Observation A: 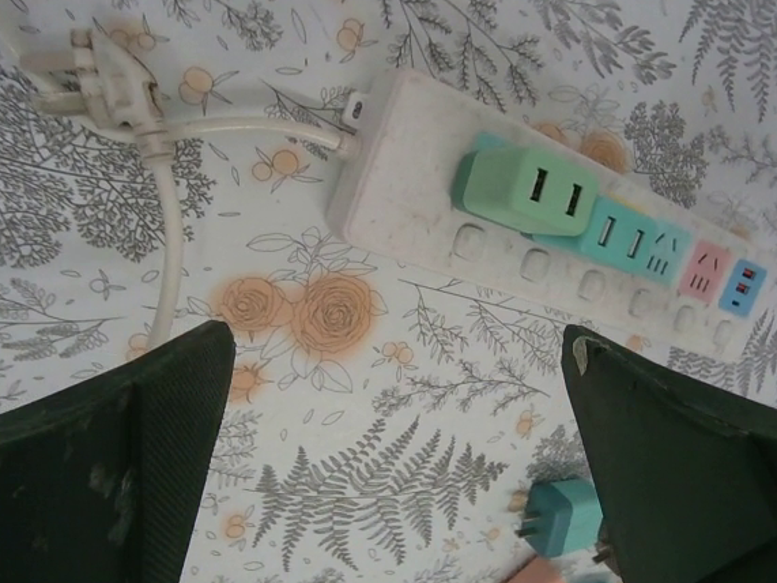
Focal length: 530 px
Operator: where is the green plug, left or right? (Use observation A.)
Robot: Right
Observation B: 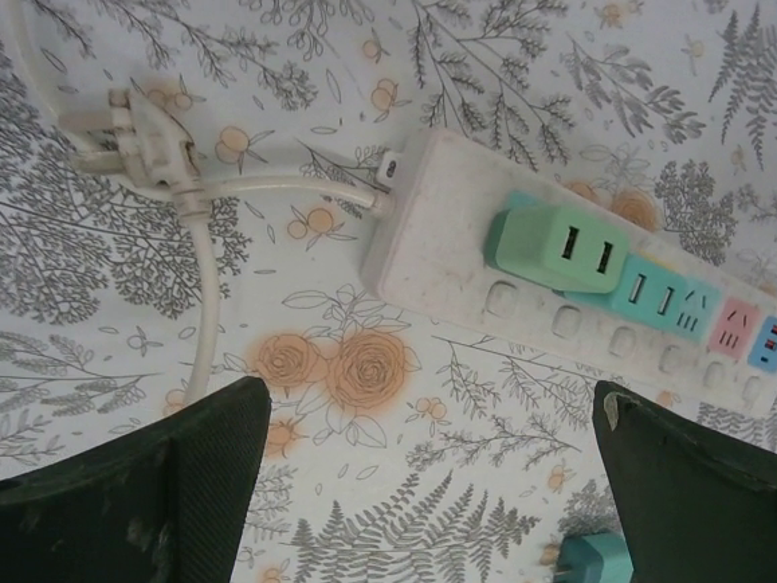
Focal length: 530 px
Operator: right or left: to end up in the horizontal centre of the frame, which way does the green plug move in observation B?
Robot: Left
